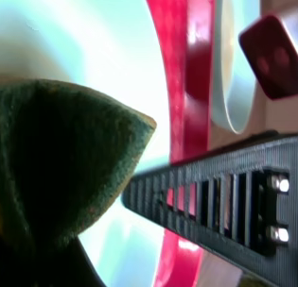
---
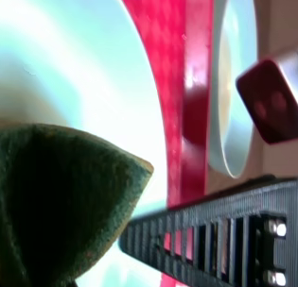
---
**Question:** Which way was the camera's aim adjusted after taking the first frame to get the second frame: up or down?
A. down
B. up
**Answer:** B

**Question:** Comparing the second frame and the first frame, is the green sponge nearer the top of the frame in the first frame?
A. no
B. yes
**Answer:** B

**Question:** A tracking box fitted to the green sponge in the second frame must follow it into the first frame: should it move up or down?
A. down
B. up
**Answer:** B

